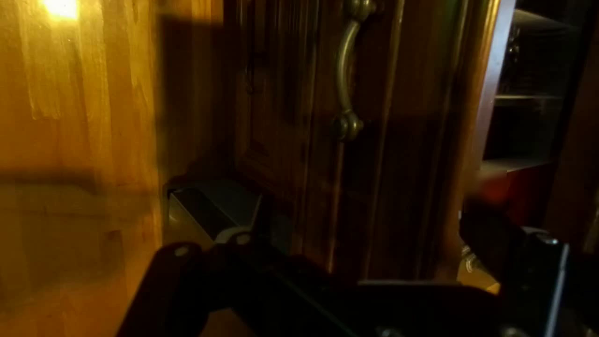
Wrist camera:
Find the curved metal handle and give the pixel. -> (x=345, y=70)
